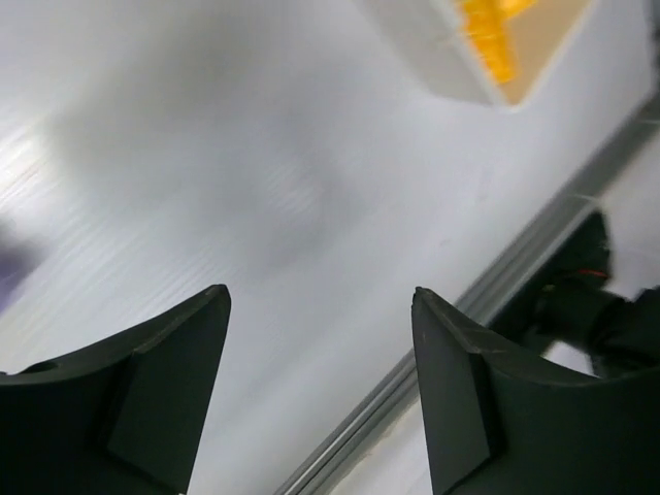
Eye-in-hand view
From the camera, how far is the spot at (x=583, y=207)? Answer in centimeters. 38.9 cm
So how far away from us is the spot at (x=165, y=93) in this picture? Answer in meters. 0.201 m
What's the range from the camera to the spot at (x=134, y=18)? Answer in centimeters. 18.5 cm
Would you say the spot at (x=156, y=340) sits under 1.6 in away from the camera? no
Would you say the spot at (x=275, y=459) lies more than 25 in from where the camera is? no
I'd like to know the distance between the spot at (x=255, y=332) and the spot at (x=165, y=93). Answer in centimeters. 15.3 cm
